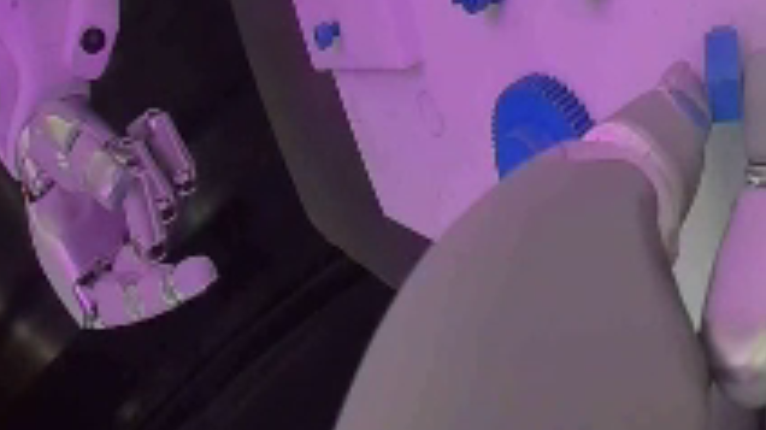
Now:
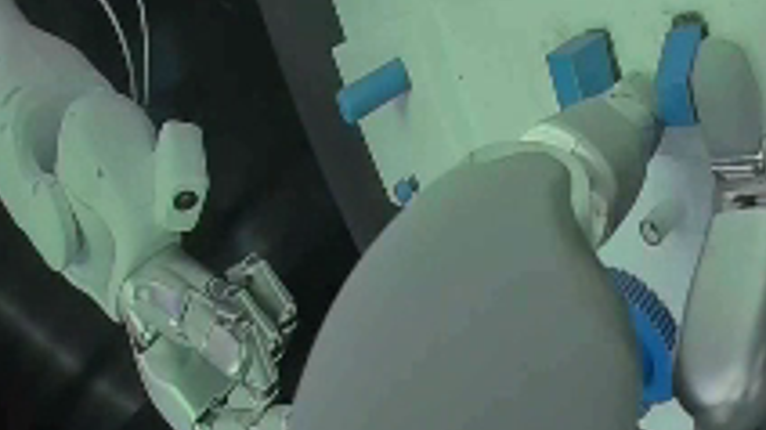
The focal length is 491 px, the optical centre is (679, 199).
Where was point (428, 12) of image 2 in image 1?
out of view
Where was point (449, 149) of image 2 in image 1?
out of view
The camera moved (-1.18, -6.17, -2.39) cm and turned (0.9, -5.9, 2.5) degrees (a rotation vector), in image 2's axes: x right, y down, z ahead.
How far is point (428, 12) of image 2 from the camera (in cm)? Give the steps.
Match in image 1: out of view, so can't triangulate
Depth ≈ 21.7 cm
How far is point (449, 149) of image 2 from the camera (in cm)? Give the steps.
Match in image 1: out of view, so can't triangulate
Depth ≈ 25.0 cm
